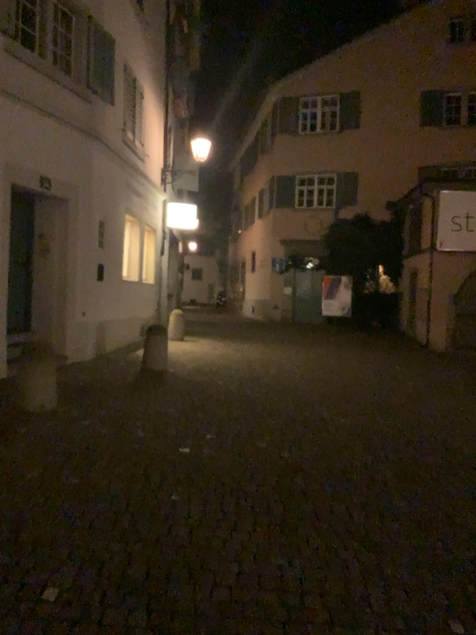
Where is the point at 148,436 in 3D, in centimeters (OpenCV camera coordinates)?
(-77, 109, 463)

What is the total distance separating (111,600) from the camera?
2.39m

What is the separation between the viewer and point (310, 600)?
8.19 feet

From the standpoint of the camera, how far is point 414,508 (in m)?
3.62

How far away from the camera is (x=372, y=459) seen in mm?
4555

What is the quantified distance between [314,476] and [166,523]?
1387 mm

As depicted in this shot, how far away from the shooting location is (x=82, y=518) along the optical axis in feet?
10.2

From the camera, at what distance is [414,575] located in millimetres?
2787

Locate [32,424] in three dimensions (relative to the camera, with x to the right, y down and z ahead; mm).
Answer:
(-1795, 995, 4680)

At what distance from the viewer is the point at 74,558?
2.69 meters

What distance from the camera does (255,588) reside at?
2564mm

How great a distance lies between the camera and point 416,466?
4.43 metres

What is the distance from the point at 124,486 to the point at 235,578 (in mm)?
1222

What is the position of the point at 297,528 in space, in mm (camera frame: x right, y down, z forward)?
(363, 1305, 3201)
